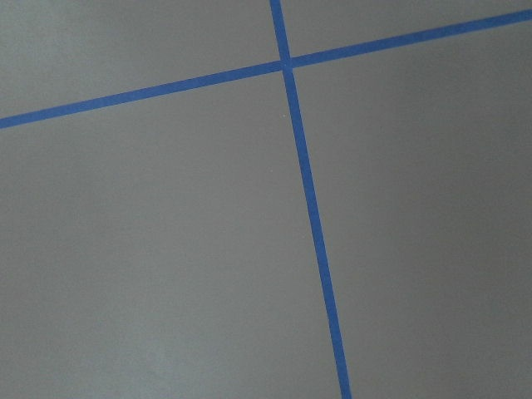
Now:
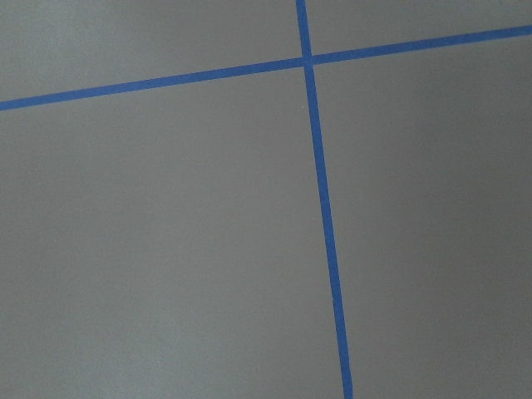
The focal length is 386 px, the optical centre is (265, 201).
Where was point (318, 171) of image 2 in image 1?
[304, 178]
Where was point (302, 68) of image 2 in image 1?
[280, 72]
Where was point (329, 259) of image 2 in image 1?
[320, 266]
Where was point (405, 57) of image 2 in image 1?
[386, 54]
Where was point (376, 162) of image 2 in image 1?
[363, 165]
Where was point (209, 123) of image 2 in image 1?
[189, 135]
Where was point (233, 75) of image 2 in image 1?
[209, 83]
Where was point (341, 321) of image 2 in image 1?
[336, 326]
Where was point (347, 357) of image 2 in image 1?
[344, 362]
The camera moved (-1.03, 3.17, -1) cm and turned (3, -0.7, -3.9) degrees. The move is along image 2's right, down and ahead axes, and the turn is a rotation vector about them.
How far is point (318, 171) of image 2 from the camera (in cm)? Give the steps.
Match in image 1: (304, 178)
Lens distortion: small
With the camera's turn undone = (304, 178) rotated by (-3, 0.7, 3.9) degrees = (309, 201)
Parallax in y = 201 − 171 = 30 px
Pixels from centre = 201 − 201 = 0 px
Depth = (focal length × move down − pixels from centre × move ahead) ÷ parallax = (386 × 3.17 − 0 × (-1)) ÷ 30 = (1223.62 − 0) ÷ 30 = 1223.62 ÷ 30 = 40.8 cm
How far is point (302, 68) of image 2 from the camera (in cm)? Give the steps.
Match in image 1: (280, 72)
Lens distortion: small
With the camera's turn undone = (280, 72) rotated by (-3, 0.7, 3.9) degrees = (292, 95)
Parallax in y = 95 − 68 = 27 px
Pixels from centre = 95 − 201 = -106 px
Depth = (focal length × move down − pixels from centre × move ahead) ÷ parallax = (386 × 3.17 − (-106) × (-1)) ÷ 27 = (1223.62 − 106) ÷ 27 = 1117.62 ÷ 27 = 41.4 cm
